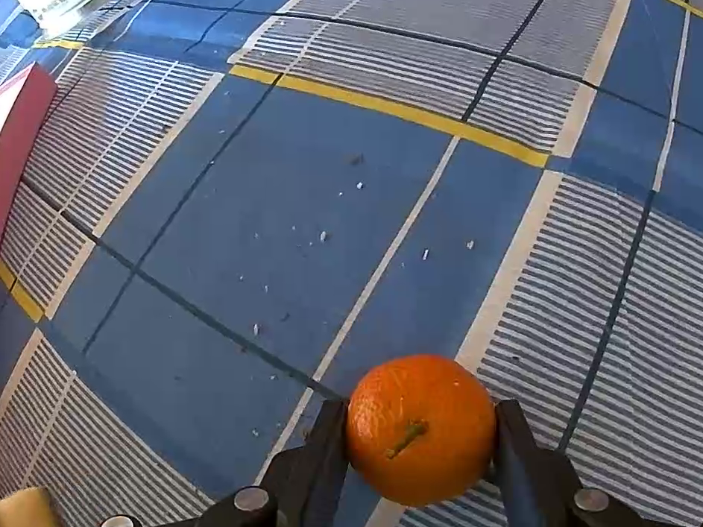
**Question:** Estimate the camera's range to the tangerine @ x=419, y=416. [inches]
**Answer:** Approx. 4.0 inches

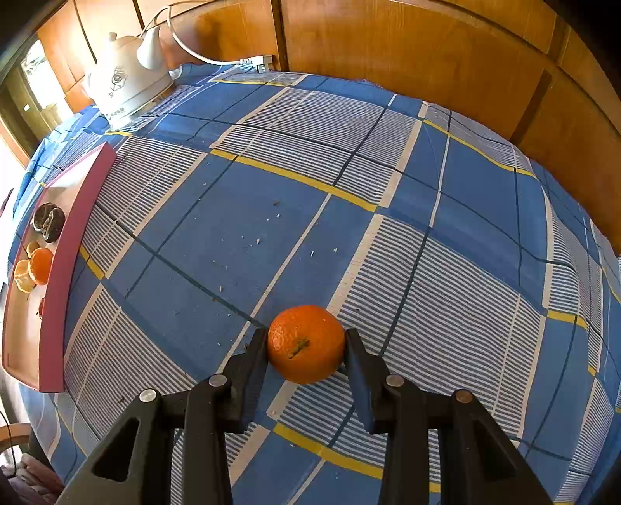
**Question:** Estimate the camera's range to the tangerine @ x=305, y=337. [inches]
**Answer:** Approx. 4.0 inches

